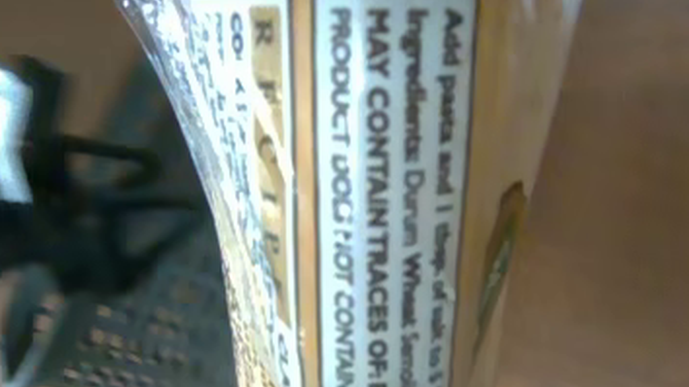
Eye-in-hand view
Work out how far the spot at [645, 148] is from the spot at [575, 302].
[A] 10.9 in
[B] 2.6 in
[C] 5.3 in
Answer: C
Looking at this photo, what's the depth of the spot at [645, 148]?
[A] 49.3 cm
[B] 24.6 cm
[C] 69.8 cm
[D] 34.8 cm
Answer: A
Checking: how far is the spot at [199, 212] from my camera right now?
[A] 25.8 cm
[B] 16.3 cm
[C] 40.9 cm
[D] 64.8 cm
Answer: C
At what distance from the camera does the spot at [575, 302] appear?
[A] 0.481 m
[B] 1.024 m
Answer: A
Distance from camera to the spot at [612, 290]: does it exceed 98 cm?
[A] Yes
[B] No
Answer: B
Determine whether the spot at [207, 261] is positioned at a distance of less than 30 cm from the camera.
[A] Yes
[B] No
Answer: B
